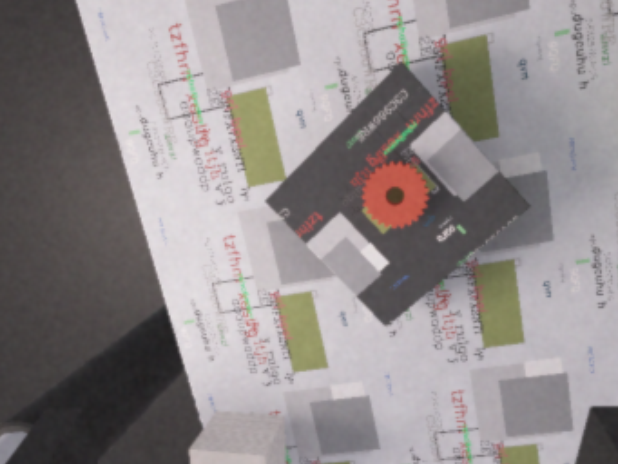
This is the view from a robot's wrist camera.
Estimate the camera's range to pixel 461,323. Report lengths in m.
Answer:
The camera sees pixel 461,323 at a depth of 0.422 metres.
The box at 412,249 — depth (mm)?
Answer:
Relative to the camera, the box at 412,249 sits at a depth of 373 millimetres.
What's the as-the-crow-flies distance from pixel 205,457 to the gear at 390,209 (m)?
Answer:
Going straight from pixel 205,457 to the gear at 390,209 covers 0.235 metres.
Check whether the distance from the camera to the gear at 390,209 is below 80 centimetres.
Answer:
Yes.
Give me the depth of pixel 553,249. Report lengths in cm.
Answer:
The estimated depth of pixel 553,249 from the camera is 39.9 centimetres.
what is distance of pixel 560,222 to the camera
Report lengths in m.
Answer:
The distance from the camera to pixel 560,222 is 0.395 metres.
